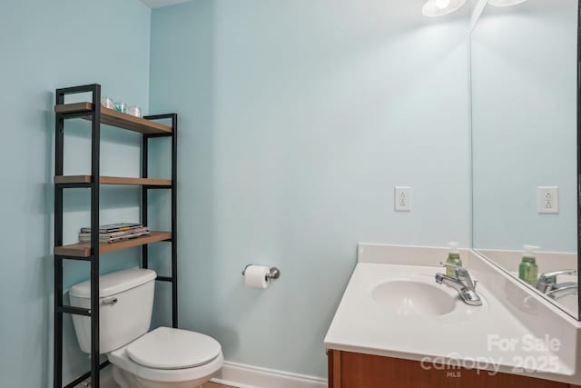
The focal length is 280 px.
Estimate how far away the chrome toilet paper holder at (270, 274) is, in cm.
163.6
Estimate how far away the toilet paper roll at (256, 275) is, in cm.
159.7
